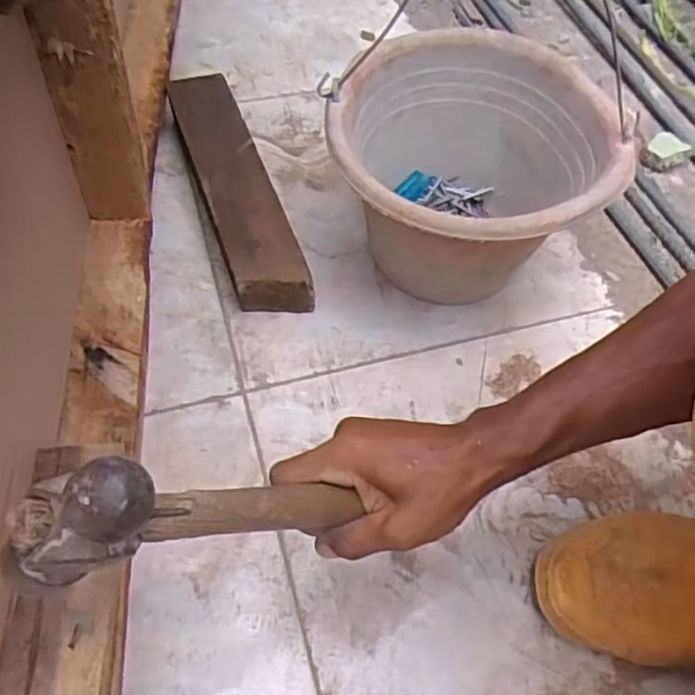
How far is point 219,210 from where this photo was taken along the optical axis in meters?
0.612

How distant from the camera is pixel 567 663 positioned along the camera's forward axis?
46.0cm

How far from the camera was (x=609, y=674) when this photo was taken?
457 millimetres

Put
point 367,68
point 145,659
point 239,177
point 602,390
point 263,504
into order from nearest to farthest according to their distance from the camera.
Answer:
point 263,504, point 602,390, point 145,659, point 367,68, point 239,177

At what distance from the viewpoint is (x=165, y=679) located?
0.442 metres

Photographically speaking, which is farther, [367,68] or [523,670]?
[367,68]

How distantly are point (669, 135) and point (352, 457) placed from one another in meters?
0.615

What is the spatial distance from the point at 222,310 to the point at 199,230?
0.107 metres

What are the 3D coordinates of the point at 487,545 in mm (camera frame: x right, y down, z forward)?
(109, 154, 503)

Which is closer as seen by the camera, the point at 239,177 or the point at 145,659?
the point at 145,659

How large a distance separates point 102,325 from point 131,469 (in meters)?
0.330

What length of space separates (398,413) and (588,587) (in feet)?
0.662

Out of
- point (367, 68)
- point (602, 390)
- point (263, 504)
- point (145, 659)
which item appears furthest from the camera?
point (367, 68)

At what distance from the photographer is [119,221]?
620mm

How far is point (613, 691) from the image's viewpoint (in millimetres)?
451

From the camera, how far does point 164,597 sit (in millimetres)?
471

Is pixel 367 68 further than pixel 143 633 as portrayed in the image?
Yes

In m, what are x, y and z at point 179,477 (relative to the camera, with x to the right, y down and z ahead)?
(-0.135, 0.105, 0.525)

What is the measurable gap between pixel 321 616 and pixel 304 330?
253 millimetres

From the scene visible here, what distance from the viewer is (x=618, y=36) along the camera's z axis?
88.3 cm

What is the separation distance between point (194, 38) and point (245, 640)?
73.4cm

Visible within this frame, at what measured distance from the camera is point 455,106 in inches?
24.76

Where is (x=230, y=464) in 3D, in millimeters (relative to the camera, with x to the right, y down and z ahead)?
(-96, 96, 533)
